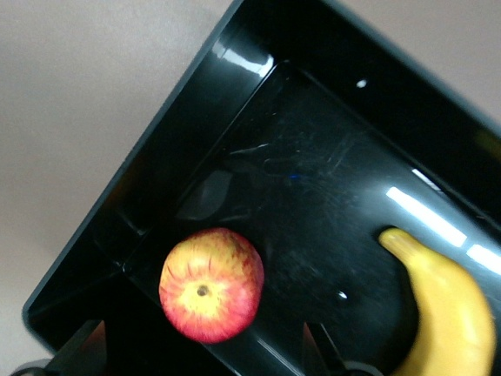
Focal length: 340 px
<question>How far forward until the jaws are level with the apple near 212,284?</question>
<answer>about 1.6 inches</answer>
